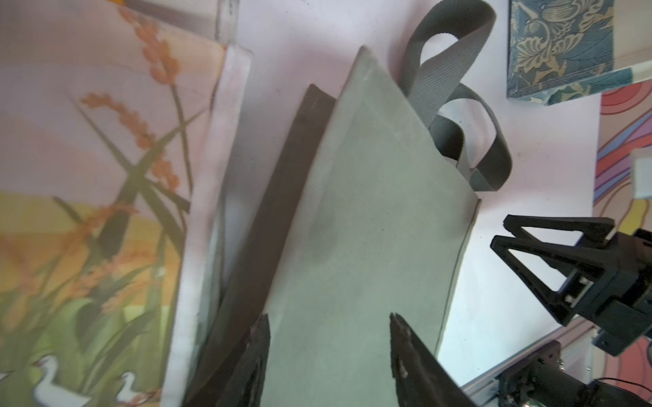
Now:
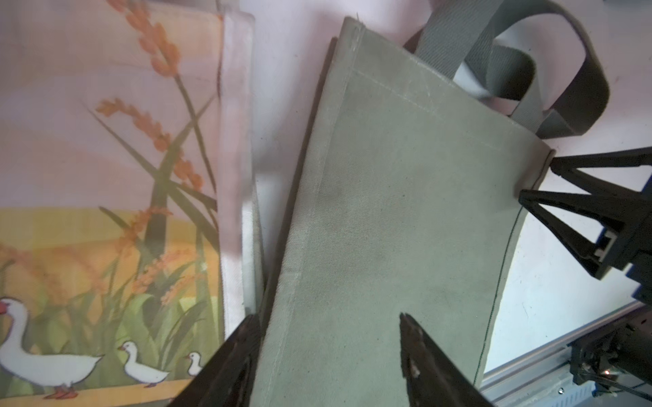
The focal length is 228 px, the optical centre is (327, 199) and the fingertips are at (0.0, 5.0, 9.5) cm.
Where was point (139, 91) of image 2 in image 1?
[131, 91]
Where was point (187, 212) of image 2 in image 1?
[155, 211]
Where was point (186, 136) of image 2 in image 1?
[171, 138]
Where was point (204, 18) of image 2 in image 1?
[209, 45]
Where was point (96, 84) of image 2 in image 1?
[87, 78]
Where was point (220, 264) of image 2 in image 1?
[180, 270]
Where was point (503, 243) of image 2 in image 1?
[448, 278]
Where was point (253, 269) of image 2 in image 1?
[210, 282]
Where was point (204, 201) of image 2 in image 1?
[177, 202]
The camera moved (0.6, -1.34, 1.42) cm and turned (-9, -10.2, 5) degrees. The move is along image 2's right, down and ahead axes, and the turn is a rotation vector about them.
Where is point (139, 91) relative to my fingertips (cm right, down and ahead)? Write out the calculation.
Match in image 1: (131, 91)
Lens distortion: small
Corrected for the turn = (131, 91) rotated by (9, 10.2, -5) degrees = (172, 77)
Parallax in x = 172 − 139 = 33 px
Pixels from centre = 172 − 327 = -155 px
Depth = (focal length × move right − pixels from centre × move ahead) ÷ parallax = (228 × 0.6 − (-155) × 1.42) ÷ 33 = (136.8 − (-220.1)) ÷ 33 = 356.9 ÷ 33 = 10.8 cm
Right of the camera ≈ -8.9 cm
Down from the camera ≈ -4.8 cm
From the fingertips = (right, down, depth) − fingertips = (-8.9, -4.8, 10.8) − (0.0, 5.0, 9.5) = (-8.9, -9.8, 1.3) cm
Between the fingers? no
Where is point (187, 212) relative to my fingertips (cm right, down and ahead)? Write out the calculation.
Match in image 1: (155, 211)
Lens distortion: small
Corrected for the turn = (155, 211) rotated by (9, 10.2, -5) degrees = (212, 187)
Parallax in x = 212 − 187 = 25 px
Pixels from centre = 212 − 327 = -115 px
Depth = (focal length × move right − pixels from centre × move ahead) ÷ parallax = (228 × 0.6 − (-115) × 1.42) ÷ 25 = (136.8 − (-163.3)) ÷ 25 = 300.1 ÷ 25 = 12.0 cm
Right of the camera = (x − centre x) × depth ÷ focal length = (187 − 327) × 12.0 ÷ 228 = -7.4 cm
Down from the camera = (y − centre y) × depth ÷ focal length = (212 − 199) × 12.0 ÷ 228 = 0.7 cm
From the fingertips = (right, down, depth) − fingertips = (-7.4, 0.7, 12.0) − (0.0, 5.0, 9.5) = (-7.4, -4.3, 2.5) cm
Between the fingers? no
